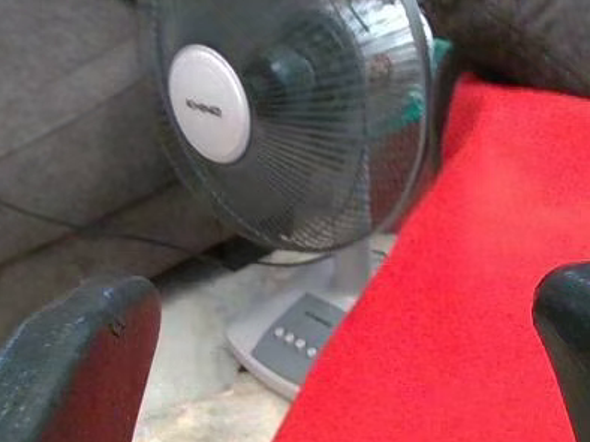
In this picture, how far from the camera is the point at (301, 420), in centimeters? 37.1
How do the point at (418, 77) and the point at (192, 412) compare, which is closer to the camera? point at (418, 77)
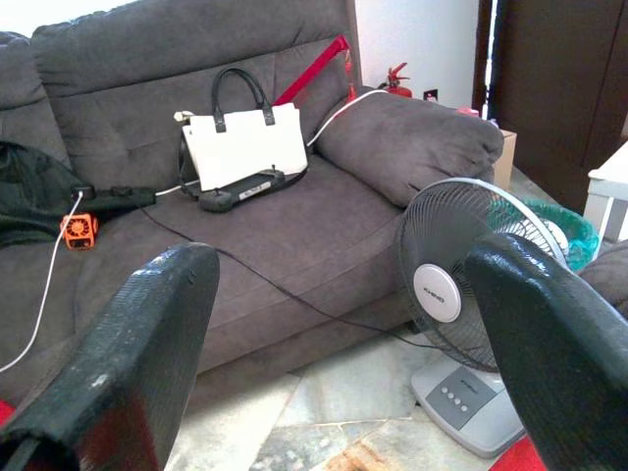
In this picture, how far from the camera is the point at (567, 410), in centimeters? 6.5
How do the point at (487, 311) and the point at (405, 234) compare, which is closer to the camera? point at (487, 311)
